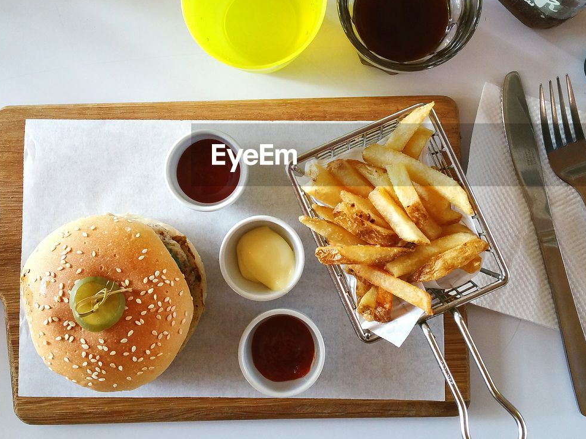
From the camera's viewpoint, the farther of the burger @ (113, 299) and the white parchment paper @ (142, 189) is the white parchment paper.
Looking through the camera, the stainless steel fork @ (576, 178) is about 0.43 m away.
Relative to the camera, the stainless steel knife @ (549, 241) sits at a depth of 0.43 m.
The spot at pixel (162, 129) is at a depth of 0.45 m.
Measured point to point, the burger @ (113, 299) and the stainless steel knife @ (549, 241) are 0.26 m apart.
The distance between the camera and the spot at pixel (169, 212) comes out to 0.45 m.
In the real scene, the white parchment paper @ (142, 189) and the stainless steel fork @ (576, 178) are separated by 0.27 m, point to point.
